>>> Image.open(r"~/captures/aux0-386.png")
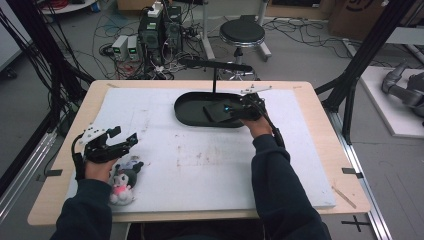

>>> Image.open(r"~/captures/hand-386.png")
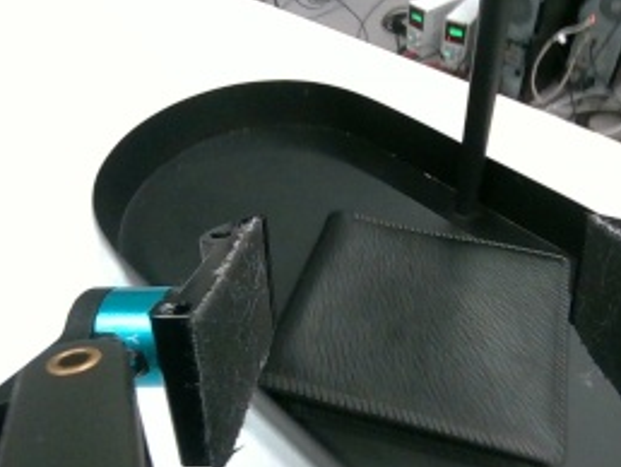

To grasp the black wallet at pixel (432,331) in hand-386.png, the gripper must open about 10.9 cm.
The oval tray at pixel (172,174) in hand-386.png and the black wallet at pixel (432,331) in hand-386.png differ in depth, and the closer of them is the black wallet.
